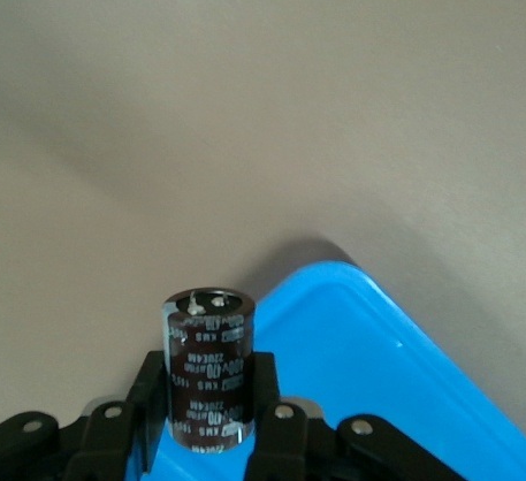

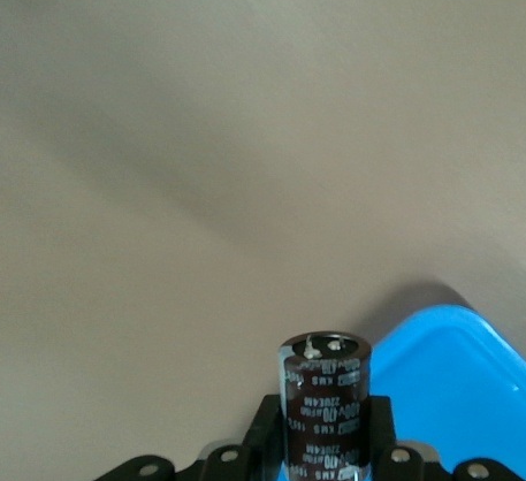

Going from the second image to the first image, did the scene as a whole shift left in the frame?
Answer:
yes
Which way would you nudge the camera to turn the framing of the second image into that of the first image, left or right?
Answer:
right
